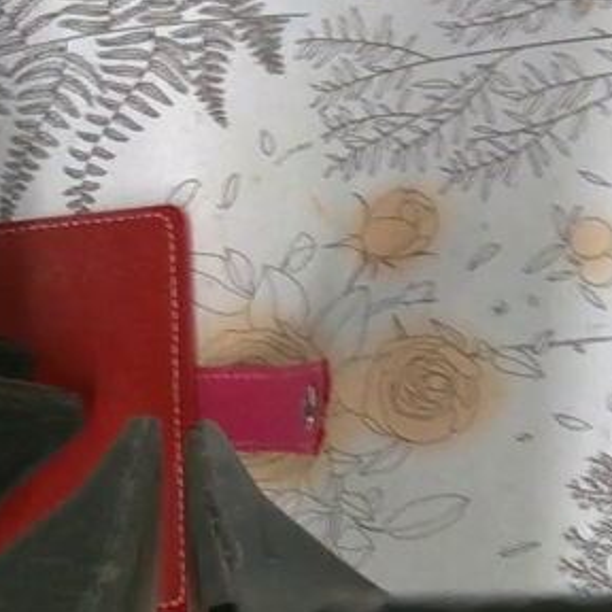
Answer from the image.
width across the pink strap at [264, 402]	2.1 cm
the pink strap at [264, 402] longest visible dimension	3.1 cm
